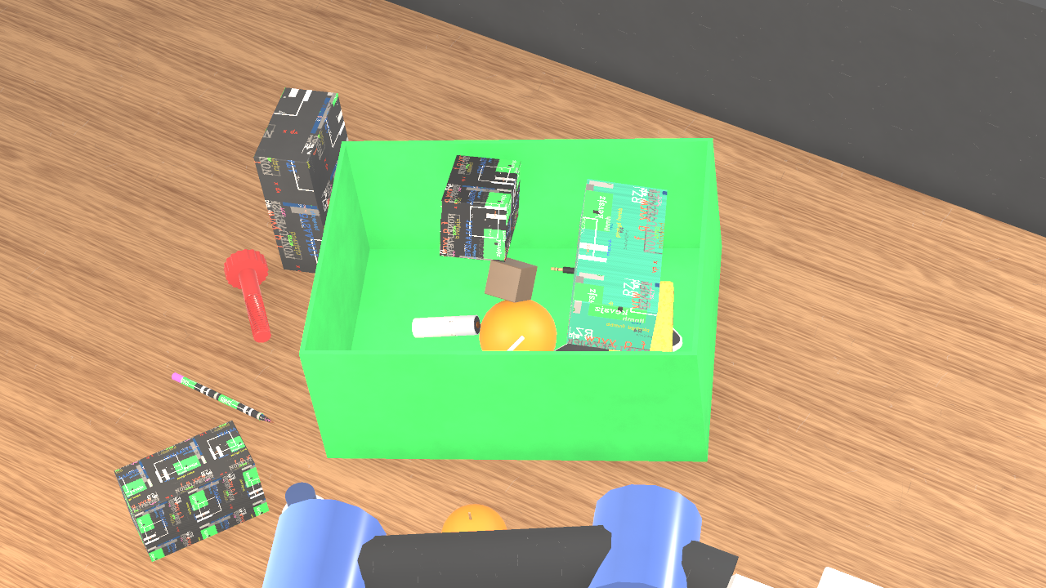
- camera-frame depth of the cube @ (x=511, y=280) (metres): 2.76
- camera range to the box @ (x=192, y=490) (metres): 2.67
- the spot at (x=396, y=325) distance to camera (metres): 2.89
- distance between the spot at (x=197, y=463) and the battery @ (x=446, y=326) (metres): 0.30
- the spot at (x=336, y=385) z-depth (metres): 2.69
